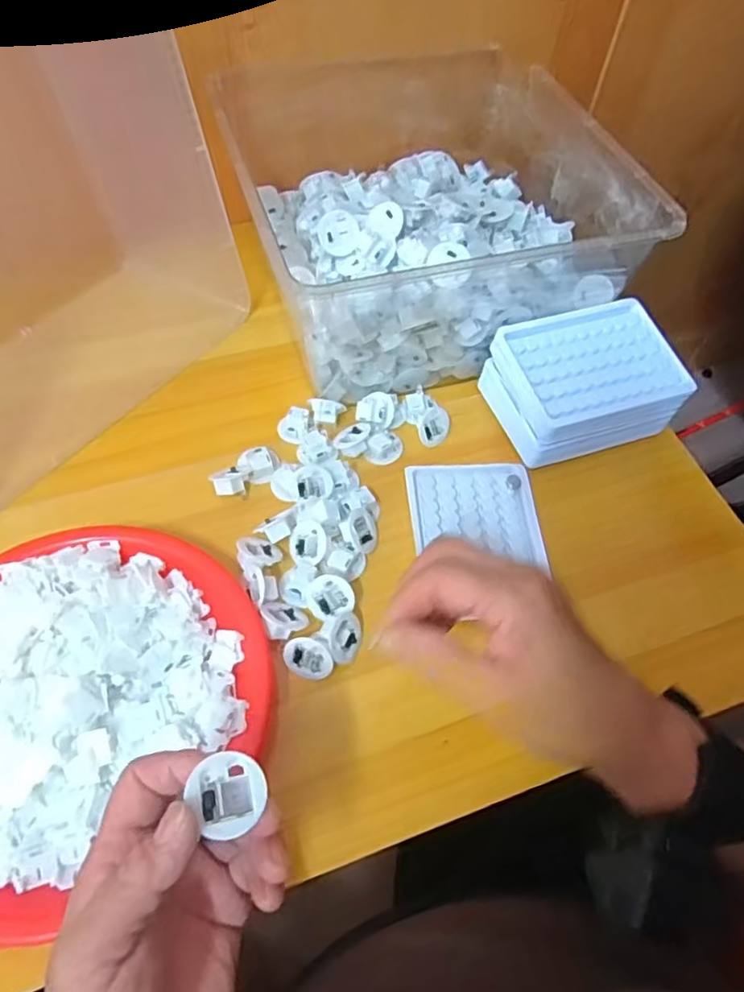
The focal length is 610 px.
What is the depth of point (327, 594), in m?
0.411
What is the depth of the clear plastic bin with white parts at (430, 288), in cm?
54.5
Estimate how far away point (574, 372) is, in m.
0.467
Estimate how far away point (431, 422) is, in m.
0.494
